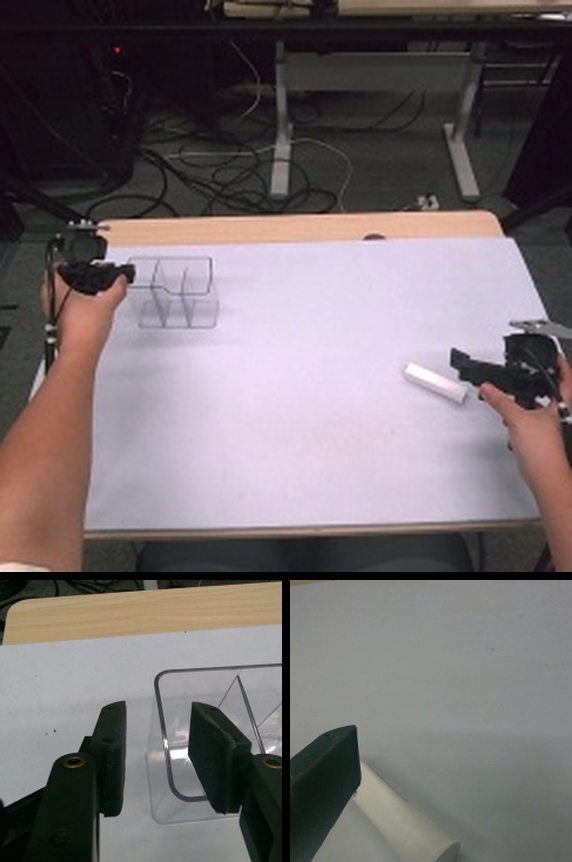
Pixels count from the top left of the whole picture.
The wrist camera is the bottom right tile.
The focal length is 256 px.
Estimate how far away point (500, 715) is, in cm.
18.3
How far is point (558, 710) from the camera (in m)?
0.175
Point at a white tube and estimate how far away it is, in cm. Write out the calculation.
Location: (403, 823)
Edges: (384, 838), (412, 806)
Span in pixels = √((412 − 384)² + (838 − 806)²) = 43 px
Real span ≈ 2.2 cm
Depth = focal length × real span ÷ span in pixels = 256 × 2.2 ÷ 43 = 13.1 cm
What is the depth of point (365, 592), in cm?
33.4
